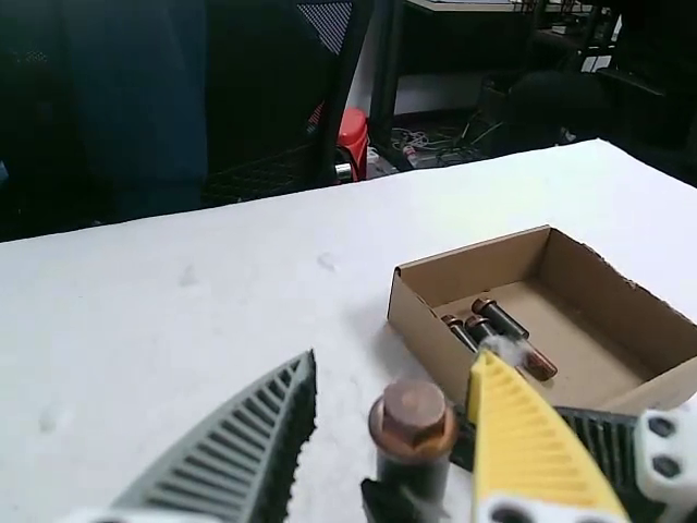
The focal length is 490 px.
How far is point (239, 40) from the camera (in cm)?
53.7
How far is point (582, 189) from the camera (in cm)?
58.3
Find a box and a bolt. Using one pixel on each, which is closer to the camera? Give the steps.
Box: at (623, 349), depth ≈ 37.1 cm
Bolt: at (415, 403), depth ≈ 11.9 cm
Depths: 11.9 < 37.1
Closer to the camera: bolt
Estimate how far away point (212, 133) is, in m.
0.639
